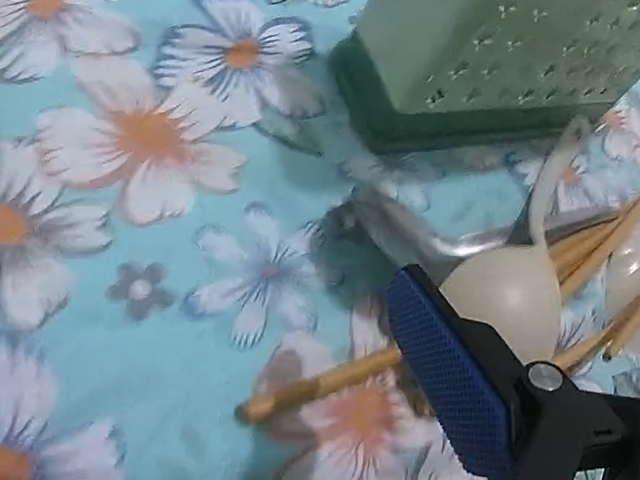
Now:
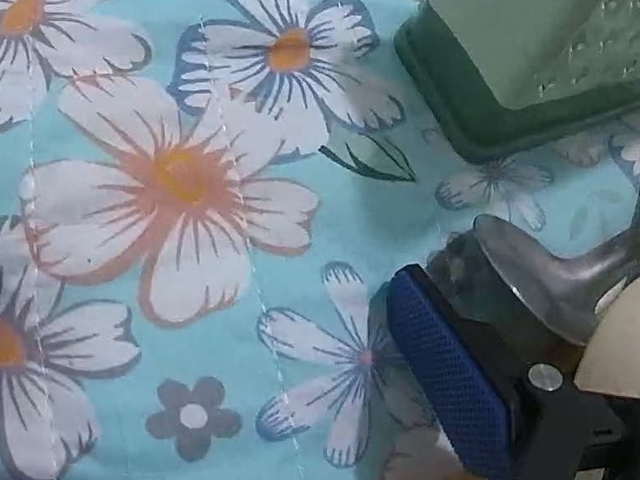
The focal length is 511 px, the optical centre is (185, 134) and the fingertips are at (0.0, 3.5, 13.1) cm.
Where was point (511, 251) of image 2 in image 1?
[385, 216]
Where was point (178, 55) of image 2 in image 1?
[159, 47]
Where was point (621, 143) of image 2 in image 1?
[519, 158]
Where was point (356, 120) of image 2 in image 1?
[284, 108]
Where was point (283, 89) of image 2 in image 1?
[232, 80]
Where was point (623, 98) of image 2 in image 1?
[533, 123]
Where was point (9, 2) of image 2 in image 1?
out of view
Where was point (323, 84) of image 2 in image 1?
[264, 79]
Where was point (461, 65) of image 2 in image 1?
[372, 77]
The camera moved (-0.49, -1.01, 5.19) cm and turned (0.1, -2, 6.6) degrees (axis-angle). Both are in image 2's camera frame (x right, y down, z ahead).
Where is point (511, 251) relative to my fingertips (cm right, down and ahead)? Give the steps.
Match in image 1: (385, 216)
Lens distortion: too large to triangulate
Estimated depth ≈ 9.7 cm
Right of the camera ≈ 7.4 cm
Down from the camera ≈ 2.7 cm
Offset = (right, down, depth) − fingertips = (7.4, 2.7, 9.7) − (0.0, 3.5, 13.1) = (7.4, -0.8, -3.4) cm
Between the fingers? no
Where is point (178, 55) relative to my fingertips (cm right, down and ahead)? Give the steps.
Match in image 1: (159, 47)
Lens distortion: small
Corrected for the turn = (159, 47) rotated by (-0.1, 2, -6.6) degrees = (167, 51)
Shift in x = 167 − 178 = -11 px
Pixels from centre = 167 − 185 = -18 px
Depth = (focal length × move right − pixels from centre × move ahead) ÷ shift = (511 × (-0.49) − (-18) × 5.19) ÷ (-11) = (-250.39 − (-93.42)) ÷ (-11) = -156.97 ÷ (-11) = 14.3 cm
Right of the camera = (x − centre x) × depth ÷ focal length = (178 − 185) × 14.3 ÷ 511 = -0.2 cm
Down from the camera = (y − centre y) × depth ÷ focal length = (55 − 134) × 14.3 ÷ 511 = -2.2 cm
Offset = (right, down, depth) − fingertips = (-0.2, -2.2, 14.3) − (0.0, 3.5, 13.1) = (-0.2, -5.7, 1.2) cm
Between the fingers? no
